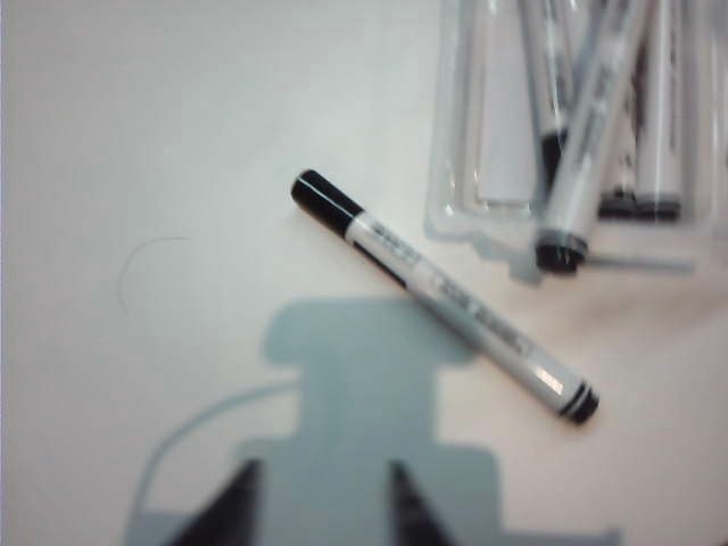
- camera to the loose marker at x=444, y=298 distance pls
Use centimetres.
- Roughly 19.4 centimetres from the viewpoint.
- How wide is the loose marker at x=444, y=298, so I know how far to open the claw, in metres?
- Roughly 0.015 metres.
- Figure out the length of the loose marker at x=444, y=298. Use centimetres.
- My estimate is 14.2 centimetres.
